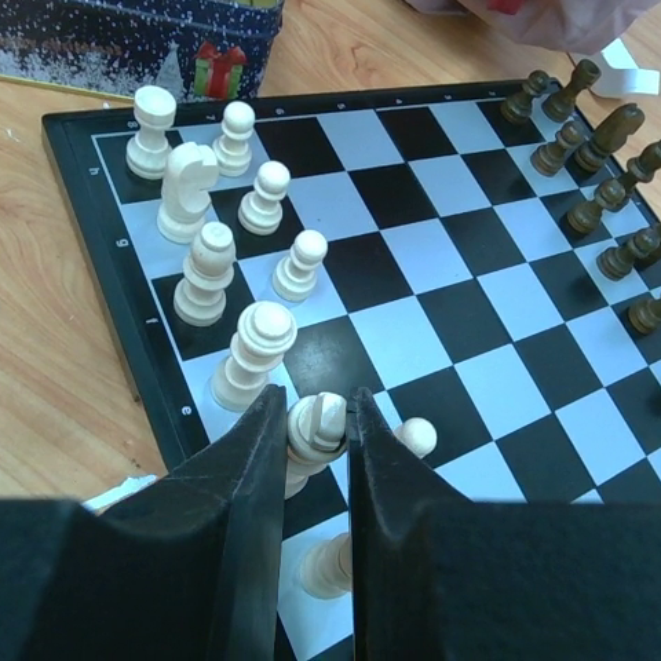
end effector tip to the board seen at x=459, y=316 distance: 106 millimetres
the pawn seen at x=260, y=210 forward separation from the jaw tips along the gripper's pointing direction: 89 millimetres
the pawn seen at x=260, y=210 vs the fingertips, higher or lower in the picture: Higher
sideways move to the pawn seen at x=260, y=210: Left 24 millimetres
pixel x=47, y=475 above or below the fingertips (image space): Below
